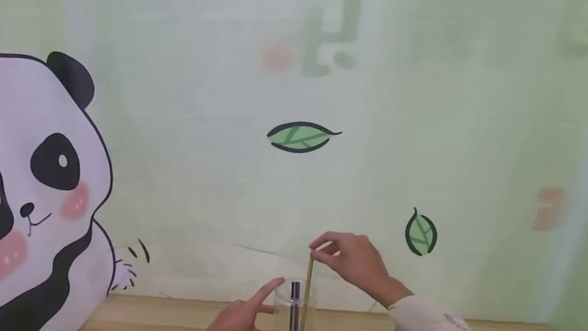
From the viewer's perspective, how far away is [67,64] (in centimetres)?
65.1

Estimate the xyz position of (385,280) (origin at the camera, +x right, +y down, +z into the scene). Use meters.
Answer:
(0.125, 0.177, 0.524)

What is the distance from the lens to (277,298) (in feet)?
2.144

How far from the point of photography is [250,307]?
603 mm

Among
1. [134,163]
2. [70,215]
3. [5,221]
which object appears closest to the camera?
[5,221]

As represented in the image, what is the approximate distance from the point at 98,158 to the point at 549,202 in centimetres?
89.8

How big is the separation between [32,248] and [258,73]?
1.681 feet

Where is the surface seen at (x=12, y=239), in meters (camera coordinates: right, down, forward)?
(-0.410, 0.119, 0.512)

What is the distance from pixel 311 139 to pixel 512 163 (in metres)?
0.386

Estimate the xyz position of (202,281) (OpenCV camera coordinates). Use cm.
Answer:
(-21.6, 30.2, 85.7)

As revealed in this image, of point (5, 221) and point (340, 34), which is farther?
point (340, 34)

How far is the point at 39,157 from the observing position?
58.6 centimetres

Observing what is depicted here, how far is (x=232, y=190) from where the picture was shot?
0.775 m

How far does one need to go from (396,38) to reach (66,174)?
2.153 feet

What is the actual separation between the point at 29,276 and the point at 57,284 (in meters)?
0.101

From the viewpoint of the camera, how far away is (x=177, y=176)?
0.775 metres

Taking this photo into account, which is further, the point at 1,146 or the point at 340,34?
the point at 340,34

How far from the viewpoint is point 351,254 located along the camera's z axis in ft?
1.878

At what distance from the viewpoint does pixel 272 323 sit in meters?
0.653

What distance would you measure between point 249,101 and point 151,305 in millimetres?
566

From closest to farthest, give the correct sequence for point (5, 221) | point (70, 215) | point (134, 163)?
1. point (5, 221)
2. point (70, 215)
3. point (134, 163)

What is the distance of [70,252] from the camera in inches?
27.04

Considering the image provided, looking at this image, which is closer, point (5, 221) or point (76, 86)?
point (5, 221)
